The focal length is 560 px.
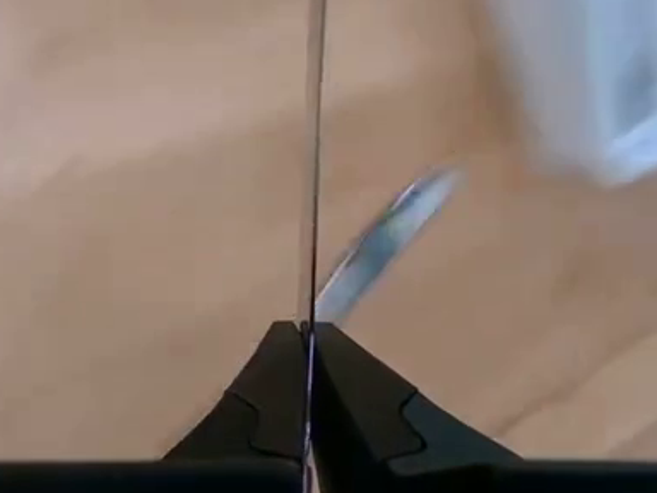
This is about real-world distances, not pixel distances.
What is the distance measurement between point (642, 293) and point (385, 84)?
7.90 inches

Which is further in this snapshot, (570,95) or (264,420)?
(570,95)

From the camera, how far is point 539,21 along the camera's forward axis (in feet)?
0.99

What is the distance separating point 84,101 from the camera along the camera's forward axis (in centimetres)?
22.4

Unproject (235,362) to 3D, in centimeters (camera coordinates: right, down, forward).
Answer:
(-4.2, 5.2, 24.3)

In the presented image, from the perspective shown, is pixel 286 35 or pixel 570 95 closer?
pixel 286 35

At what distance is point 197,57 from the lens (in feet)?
0.81

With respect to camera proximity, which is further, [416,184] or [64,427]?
[416,184]

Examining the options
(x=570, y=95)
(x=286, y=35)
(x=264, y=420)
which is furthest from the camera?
(x=570, y=95)

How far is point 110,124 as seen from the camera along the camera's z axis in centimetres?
22.7

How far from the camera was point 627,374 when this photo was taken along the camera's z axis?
1.121ft

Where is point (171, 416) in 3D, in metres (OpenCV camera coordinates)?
(-0.067, 0.073, 0.230)

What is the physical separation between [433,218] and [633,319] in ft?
0.48

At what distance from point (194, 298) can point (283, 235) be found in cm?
5.1

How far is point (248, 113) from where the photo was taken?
25.4 centimetres

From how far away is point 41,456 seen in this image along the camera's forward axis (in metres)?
0.21

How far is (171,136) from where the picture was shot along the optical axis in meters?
0.24

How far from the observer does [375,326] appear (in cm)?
27.4

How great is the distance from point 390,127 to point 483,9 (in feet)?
0.30

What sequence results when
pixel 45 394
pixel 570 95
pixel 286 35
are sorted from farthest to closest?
1. pixel 570 95
2. pixel 286 35
3. pixel 45 394

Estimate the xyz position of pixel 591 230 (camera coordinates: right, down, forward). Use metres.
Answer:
(0.147, -0.009, 0.336)

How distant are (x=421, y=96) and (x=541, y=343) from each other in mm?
148

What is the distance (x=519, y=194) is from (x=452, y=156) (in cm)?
4.6
